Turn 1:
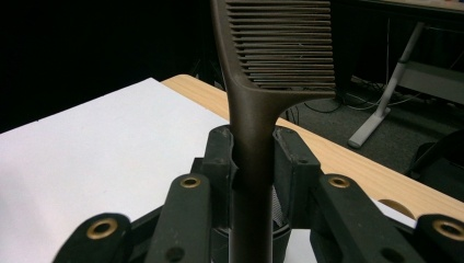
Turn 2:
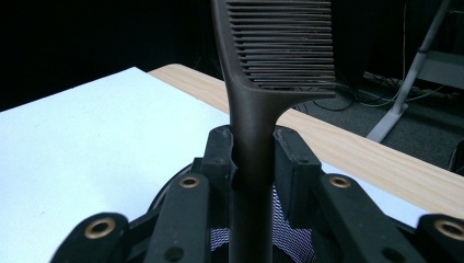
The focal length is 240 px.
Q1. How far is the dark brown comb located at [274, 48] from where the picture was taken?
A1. 99mm.

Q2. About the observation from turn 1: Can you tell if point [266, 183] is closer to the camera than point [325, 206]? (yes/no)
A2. No.

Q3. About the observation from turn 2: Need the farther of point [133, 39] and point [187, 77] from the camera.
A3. Point [133, 39].

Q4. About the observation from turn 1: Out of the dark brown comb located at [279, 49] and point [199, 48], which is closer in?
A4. The dark brown comb located at [279, 49].

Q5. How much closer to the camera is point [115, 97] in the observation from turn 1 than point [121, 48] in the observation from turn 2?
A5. 557mm.

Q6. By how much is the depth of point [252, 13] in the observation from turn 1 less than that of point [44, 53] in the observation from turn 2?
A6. 747mm.

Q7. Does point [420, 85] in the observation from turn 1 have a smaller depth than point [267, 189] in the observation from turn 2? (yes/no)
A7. No.

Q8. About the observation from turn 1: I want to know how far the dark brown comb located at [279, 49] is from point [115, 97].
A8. 490mm.

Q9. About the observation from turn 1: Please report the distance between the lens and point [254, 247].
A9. 102mm.

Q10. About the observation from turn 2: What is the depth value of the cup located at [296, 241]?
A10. 167mm.

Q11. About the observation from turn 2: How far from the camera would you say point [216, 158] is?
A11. 80mm.

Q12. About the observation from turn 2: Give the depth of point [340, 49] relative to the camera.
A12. 1427mm.

